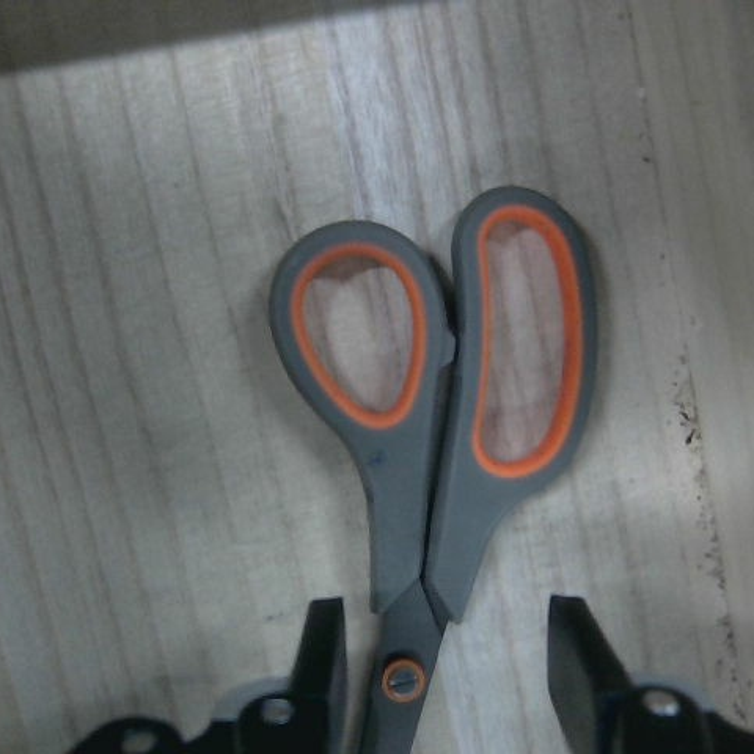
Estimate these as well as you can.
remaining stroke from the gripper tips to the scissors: 0.018m
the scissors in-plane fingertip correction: left by 0.000m; up by 0.029m
